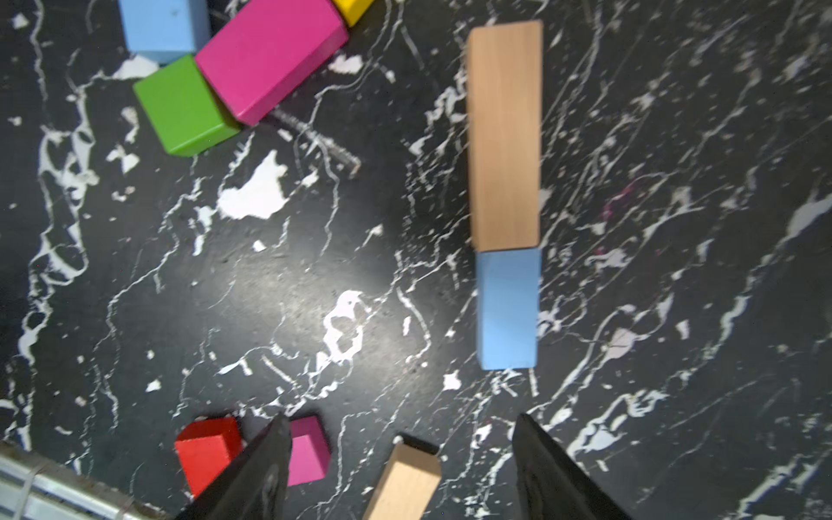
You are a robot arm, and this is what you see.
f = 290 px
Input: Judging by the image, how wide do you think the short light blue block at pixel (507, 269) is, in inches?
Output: 1.2 inches
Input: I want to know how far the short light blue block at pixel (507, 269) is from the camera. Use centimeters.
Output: 14.5 centimeters
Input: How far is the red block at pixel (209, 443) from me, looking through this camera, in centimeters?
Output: 17.0 centimeters
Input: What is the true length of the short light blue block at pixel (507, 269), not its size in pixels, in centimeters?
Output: 6.0 centimeters
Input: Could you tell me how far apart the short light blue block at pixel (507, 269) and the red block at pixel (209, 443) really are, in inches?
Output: 7.5 inches
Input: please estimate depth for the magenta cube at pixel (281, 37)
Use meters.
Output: 0.122 meters
